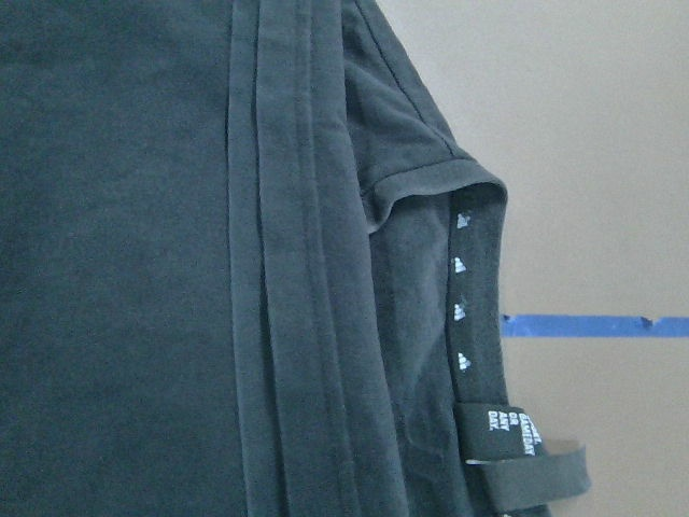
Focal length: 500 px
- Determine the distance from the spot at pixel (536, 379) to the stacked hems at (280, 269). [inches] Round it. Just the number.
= 5
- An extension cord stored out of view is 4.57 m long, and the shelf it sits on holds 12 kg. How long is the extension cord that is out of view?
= The extension cord is 4.57 m long.
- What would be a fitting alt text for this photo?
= A dark blue-grey garment lies folded on a pale surface.
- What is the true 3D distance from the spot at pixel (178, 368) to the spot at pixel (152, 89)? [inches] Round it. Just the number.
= 4
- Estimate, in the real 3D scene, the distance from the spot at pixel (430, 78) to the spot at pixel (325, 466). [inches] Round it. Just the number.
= 7
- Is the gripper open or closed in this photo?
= That can't be told, because no gripper is clearly visible in the photo.
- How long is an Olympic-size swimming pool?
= An Olympic-size swimming pool is 50 metres long.
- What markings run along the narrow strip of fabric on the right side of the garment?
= A row of small white logos
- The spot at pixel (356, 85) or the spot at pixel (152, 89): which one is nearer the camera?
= spot at pixel (152, 89)
